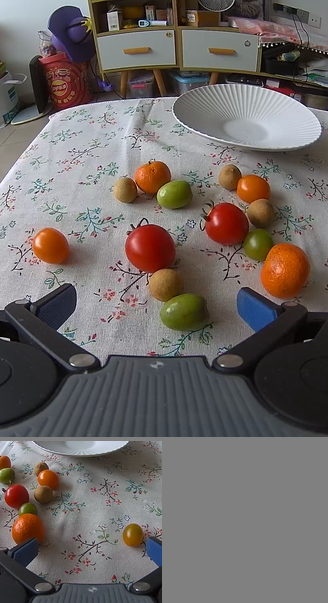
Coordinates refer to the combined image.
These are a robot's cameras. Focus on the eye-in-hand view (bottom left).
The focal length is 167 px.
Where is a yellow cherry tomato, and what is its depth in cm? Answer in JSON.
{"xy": [133, 534], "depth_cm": 20.8}
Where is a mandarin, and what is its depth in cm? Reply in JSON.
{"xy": [27, 528], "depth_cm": 17.8}
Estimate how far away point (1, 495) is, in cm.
25.2
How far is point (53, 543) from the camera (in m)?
0.207
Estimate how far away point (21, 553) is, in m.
0.096
